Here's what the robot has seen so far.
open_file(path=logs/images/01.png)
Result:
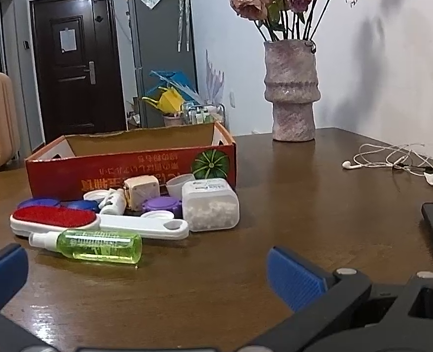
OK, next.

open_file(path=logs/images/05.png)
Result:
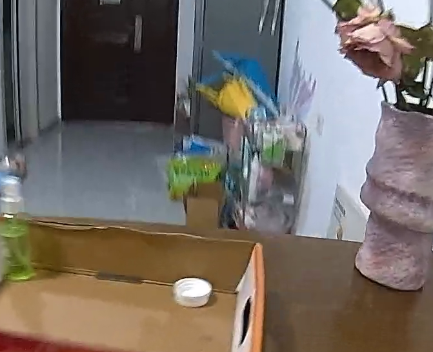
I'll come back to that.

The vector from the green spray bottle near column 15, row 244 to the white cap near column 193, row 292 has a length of 218 mm.
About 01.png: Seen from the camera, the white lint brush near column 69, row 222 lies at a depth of 397 mm.
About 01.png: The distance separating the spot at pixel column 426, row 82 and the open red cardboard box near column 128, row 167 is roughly 600 mm.
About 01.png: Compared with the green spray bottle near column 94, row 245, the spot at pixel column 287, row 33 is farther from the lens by 430 mm.
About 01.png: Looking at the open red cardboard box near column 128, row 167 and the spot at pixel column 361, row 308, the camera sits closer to the spot at pixel column 361, row 308.
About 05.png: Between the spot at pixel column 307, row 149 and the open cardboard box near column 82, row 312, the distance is 1783 mm.
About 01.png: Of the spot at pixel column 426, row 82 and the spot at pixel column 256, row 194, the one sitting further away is the spot at pixel column 426, row 82.
